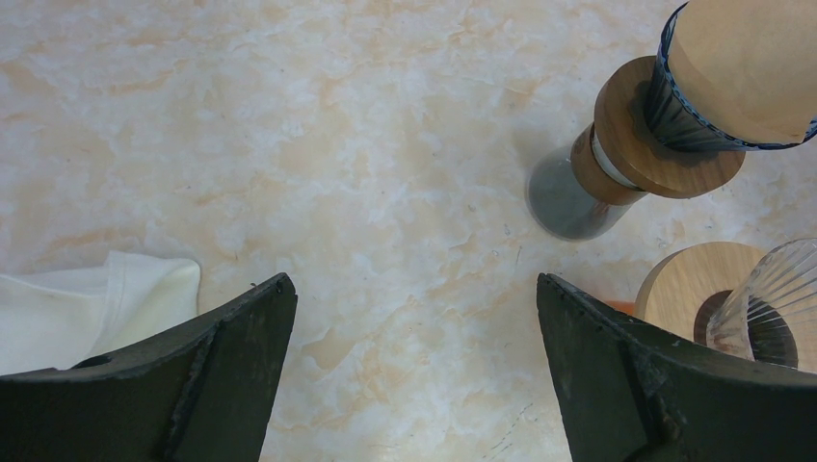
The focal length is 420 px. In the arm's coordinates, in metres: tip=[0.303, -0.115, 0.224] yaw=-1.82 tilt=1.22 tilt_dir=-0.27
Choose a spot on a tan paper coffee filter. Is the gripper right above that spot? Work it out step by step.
Tan paper coffee filter: at (741, 57)
Where the gripper would land: (394, 340)
Gap right in the image ≈ 0.138 m
Gap up in the image ≈ 0.099 m
Image right, in the arm's axes = (cos(yaw), sin(yaw)) = (cos(-1.82), sin(-1.82)) = (-0.247, -0.969)
Image up, in the arm's axes = (-sin(yaw), cos(yaw)) = (0.969, -0.247)
Move = gap right × image right + gap up × image up = 0.138 × (-0.247, -0.969) + 0.099 × (0.969, -0.247) = (0.062, -0.158) m
Target = tip + move = (0.303, -0.115) + (0.062, -0.158) = (0.365, -0.273) m
Distance to move = √(0.062² + (-0.158)²) = 0.170 m
Lined up (within 0.02 m)? 0.170 ≥ 0.02, so no
